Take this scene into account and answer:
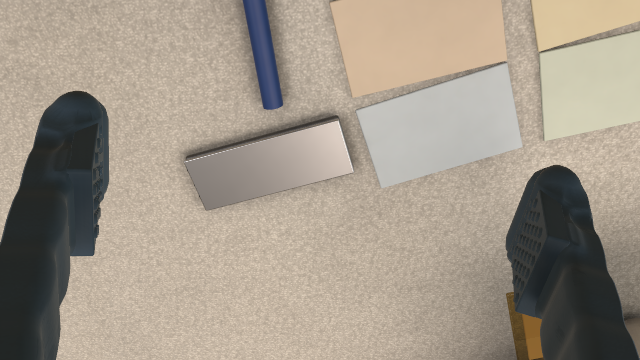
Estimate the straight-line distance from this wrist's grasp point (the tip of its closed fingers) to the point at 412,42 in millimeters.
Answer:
273

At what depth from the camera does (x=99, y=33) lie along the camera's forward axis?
16.49 inches

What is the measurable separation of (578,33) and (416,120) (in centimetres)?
13.3

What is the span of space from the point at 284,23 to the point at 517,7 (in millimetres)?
169

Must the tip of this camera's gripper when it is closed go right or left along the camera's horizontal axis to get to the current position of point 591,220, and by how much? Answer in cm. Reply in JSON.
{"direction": "right", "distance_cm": 7.5}

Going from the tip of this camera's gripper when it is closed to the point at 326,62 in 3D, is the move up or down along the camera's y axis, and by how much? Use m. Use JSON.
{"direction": "up", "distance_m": 0.087}

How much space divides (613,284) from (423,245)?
0.39 m

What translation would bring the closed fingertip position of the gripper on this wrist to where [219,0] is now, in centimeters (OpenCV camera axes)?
(-7.1, -12.7, 23.1)

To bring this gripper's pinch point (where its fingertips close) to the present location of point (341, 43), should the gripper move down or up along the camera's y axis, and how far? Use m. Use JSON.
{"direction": "up", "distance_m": 0.099}

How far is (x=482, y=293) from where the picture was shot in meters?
0.54

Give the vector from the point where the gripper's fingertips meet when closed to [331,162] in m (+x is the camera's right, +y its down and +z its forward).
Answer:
(0.010, -0.012, 0.282)

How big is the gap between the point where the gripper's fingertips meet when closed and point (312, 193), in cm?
30.9

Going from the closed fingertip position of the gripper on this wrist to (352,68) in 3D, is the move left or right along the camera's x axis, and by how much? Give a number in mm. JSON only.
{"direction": "right", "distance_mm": 25}

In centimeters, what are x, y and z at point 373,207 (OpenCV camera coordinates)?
(4.6, 2.4, 49.3)

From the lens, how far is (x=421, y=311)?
550mm

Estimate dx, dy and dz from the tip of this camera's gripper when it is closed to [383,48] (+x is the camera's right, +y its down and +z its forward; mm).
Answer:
(48, -96, 246)

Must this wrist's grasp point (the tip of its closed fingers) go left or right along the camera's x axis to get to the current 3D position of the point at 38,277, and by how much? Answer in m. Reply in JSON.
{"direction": "left", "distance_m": 0.050}

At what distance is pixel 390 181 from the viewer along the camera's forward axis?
47.8 centimetres

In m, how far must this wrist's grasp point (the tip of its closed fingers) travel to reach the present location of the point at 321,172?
0.29

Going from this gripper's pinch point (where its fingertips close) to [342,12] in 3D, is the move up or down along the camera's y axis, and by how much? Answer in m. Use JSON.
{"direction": "up", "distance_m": 0.119}
